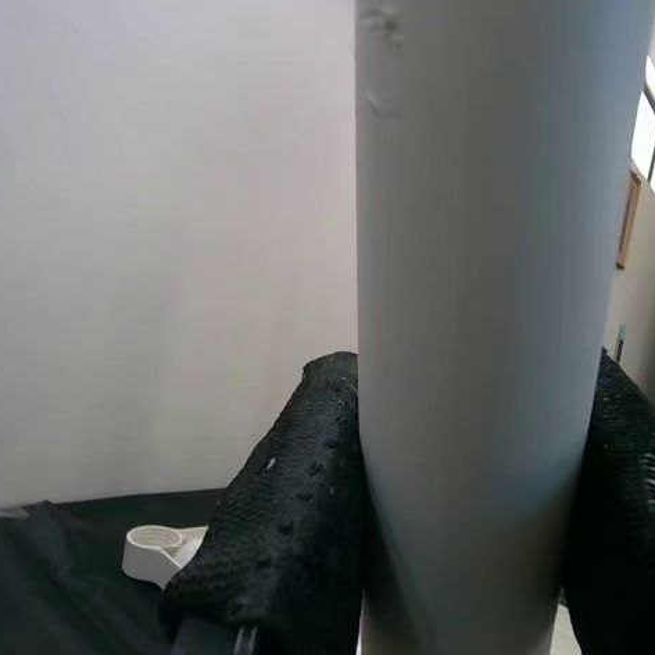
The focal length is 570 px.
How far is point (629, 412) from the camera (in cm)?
6.8
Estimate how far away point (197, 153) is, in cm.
82.1
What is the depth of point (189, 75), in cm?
79.7
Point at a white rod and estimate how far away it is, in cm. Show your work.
Pixel: (497, 96)
Endpoints: (360, 321), (602, 321)
Size in the image = 602 − 360 = 242 px
Physical size ≈ 2.7 cm
Distance = focal length × physical size ÷ size in the image = 570 × 2.7 ÷ 242 = 6.4 cm
